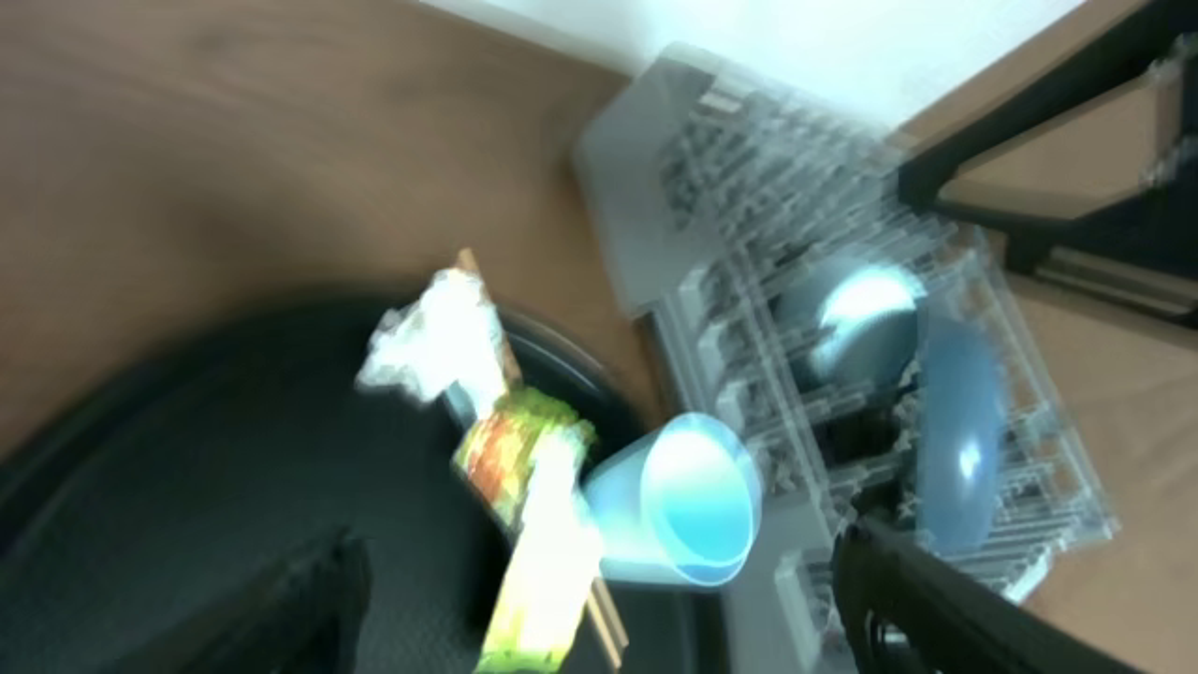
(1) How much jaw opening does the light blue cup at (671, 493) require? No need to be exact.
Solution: Something like 94 mm.
